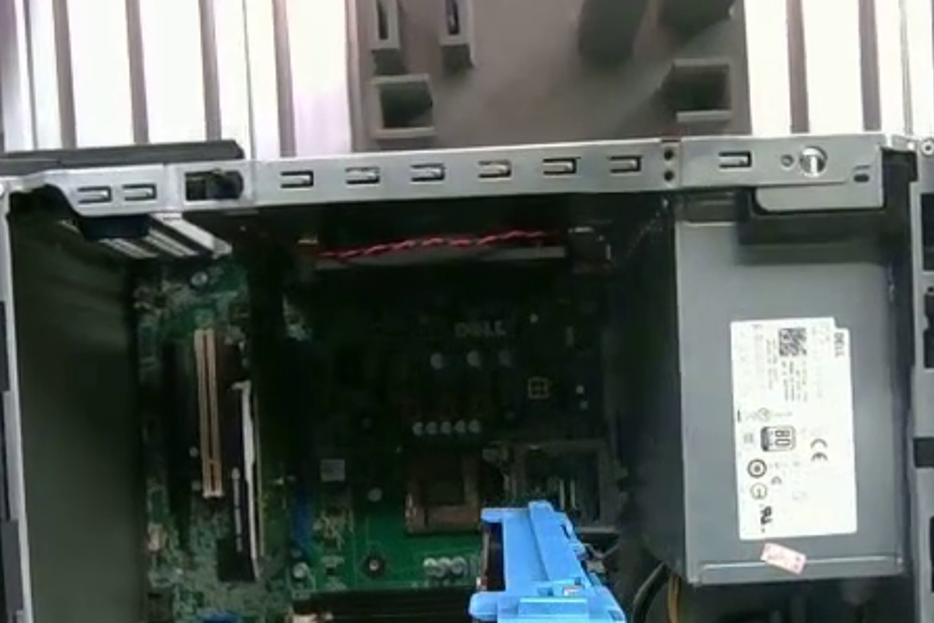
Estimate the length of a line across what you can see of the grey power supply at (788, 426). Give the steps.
True size ≈ 12.8 cm
Opposite edges: (777, 213), (796, 577)
Apparent size = √((796 − 777)² + (577 − 213)²) = 364 px
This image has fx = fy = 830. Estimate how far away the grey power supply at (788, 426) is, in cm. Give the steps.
Distance = focal length × true size ÷ apparent size = 830 × 12.8 ÷ 364 = 29.2 cm
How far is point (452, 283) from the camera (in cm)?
43.2
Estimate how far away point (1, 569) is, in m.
0.28
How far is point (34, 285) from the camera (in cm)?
31.3
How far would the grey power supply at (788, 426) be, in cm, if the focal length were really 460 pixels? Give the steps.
Distance = focal length × true size ÷ apparent size = 460 × 12.8 ÷ 364 = 16.2 cm
